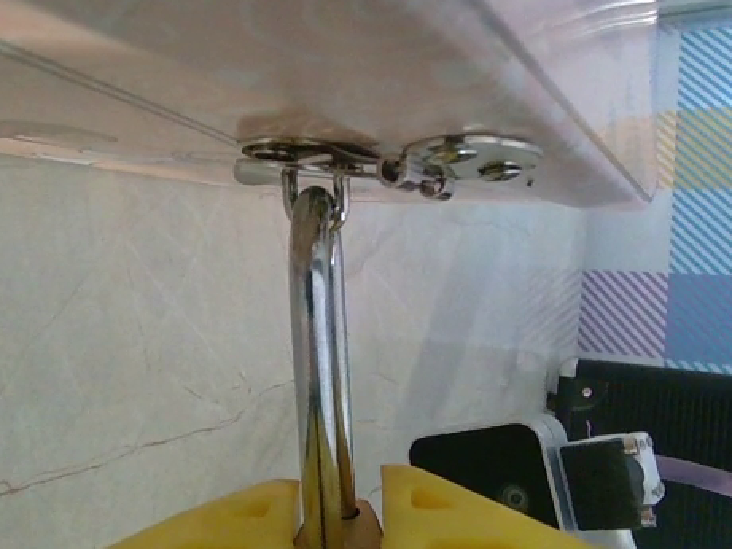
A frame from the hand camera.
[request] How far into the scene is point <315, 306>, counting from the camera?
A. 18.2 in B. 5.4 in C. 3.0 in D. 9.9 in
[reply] C. 3.0 in
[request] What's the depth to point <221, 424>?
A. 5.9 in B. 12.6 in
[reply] A. 5.9 in
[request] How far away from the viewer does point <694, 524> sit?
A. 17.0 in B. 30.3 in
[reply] A. 17.0 in
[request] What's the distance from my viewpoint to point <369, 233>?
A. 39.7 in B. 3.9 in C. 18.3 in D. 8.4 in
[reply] D. 8.4 in
